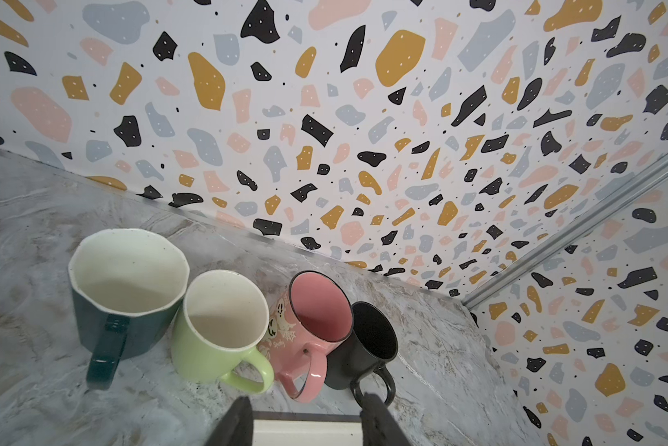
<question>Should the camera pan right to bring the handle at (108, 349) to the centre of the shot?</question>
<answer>no</answer>
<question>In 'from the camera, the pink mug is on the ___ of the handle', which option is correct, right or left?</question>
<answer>right</answer>
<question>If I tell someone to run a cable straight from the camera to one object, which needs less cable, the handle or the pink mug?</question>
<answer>the handle</answer>
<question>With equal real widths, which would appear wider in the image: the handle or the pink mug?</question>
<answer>the handle</answer>
